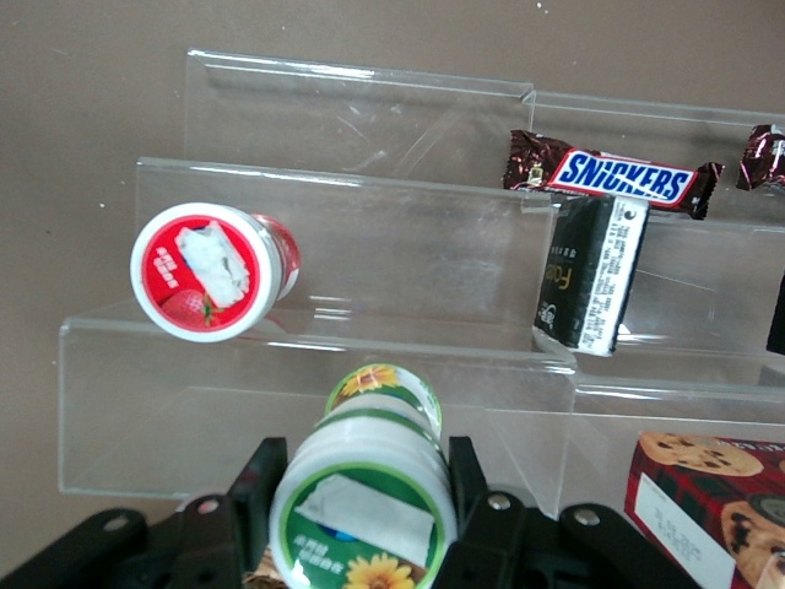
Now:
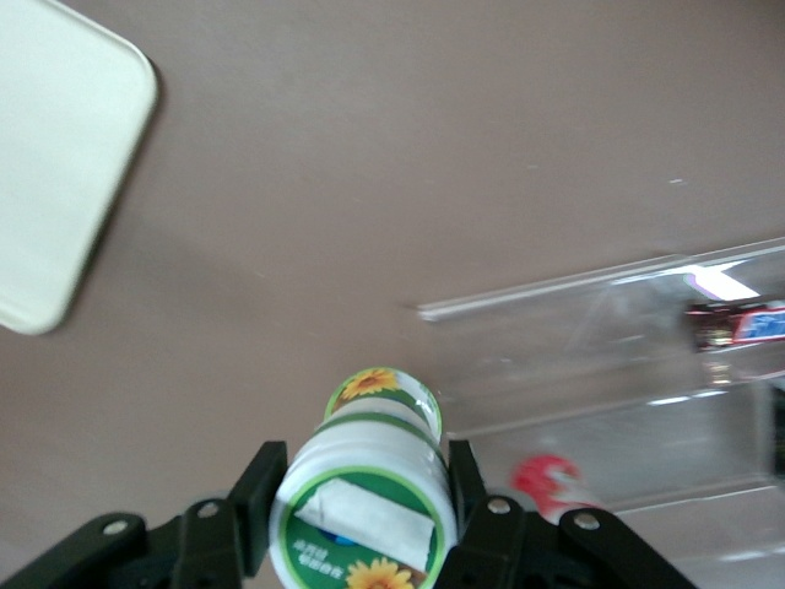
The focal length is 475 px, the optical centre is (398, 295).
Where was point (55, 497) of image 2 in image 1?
out of view
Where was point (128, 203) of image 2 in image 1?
out of view
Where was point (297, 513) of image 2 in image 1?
moved
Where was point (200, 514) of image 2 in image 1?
on the gripper
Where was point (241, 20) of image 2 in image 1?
out of view
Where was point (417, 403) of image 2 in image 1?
moved
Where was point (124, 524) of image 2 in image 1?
on the gripper
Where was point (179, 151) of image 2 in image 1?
out of view
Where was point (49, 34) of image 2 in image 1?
out of view
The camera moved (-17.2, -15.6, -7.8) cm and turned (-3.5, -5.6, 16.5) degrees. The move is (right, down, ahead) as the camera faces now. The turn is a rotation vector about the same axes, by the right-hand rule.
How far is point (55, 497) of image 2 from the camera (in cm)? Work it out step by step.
Match in image 1: out of view, so can't triangulate
Depth ≈ 44.7 cm
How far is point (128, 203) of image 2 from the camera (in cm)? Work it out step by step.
Match in image 1: out of view, so can't triangulate
Depth ≈ 40.0 cm
